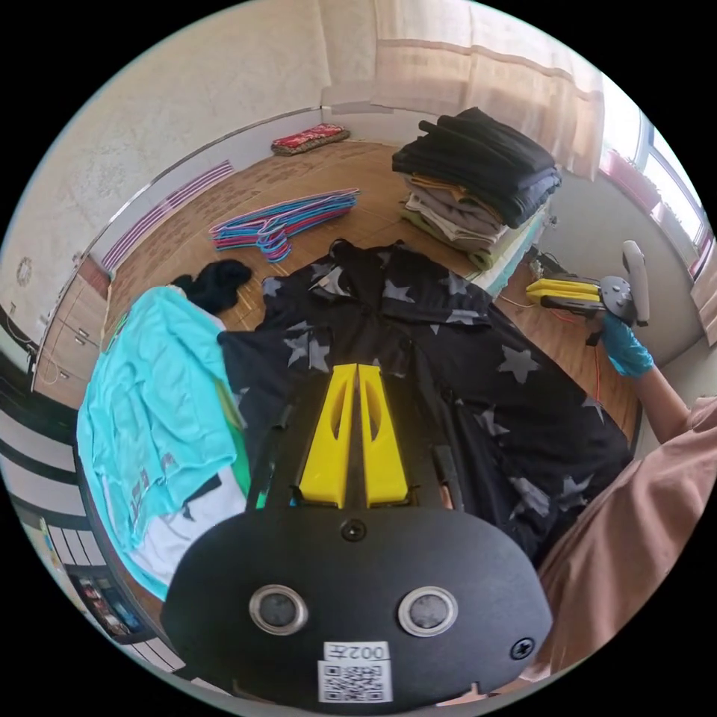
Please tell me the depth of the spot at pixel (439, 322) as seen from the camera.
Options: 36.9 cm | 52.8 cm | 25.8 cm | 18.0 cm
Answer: 36.9 cm
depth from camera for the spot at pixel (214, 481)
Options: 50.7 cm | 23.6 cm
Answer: 23.6 cm
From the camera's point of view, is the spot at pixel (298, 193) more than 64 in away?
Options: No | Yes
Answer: No
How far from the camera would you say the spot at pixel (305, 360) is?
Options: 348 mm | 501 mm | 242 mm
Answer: 348 mm
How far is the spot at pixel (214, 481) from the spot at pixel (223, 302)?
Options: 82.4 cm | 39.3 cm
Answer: 39.3 cm
